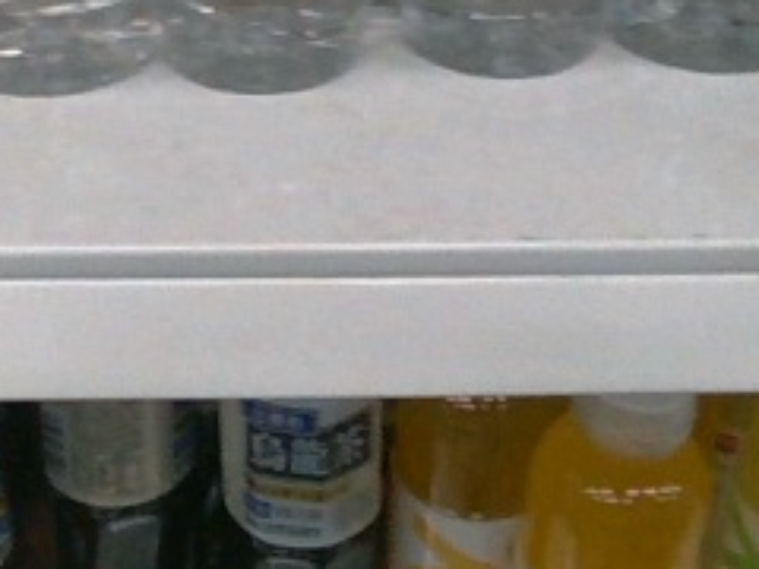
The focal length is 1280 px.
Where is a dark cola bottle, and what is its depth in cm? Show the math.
Position in the image: (128, 463)
Edge pixels: (56, 541), (207, 527)
Span in pixels = sqrt((207 - 56)**2 + (541 - 527)**2) = 152 px
True span ~ 6.1 cm
Depth = focal length * true span / span in pixels = 1280 * 6.1 / 152 = 51.4 cm
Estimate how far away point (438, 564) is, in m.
0.50
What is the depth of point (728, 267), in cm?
29.5
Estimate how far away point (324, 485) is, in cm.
45.6
